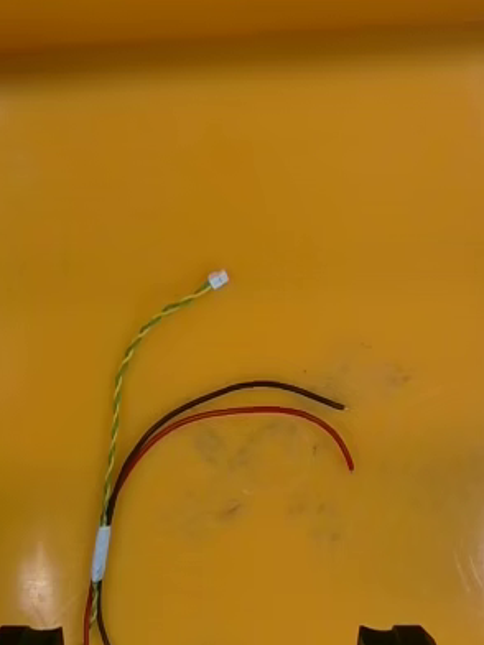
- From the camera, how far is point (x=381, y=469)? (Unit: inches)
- About 9.0 in.
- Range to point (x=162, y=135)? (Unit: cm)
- About 19.5 cm.
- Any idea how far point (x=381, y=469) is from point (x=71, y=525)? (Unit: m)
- About 0.112 m.
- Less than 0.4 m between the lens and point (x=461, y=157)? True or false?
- True.
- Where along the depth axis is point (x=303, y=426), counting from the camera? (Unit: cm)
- About 22.2 cm.
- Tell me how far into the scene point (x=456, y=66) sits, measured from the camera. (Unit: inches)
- About 7.6 in.
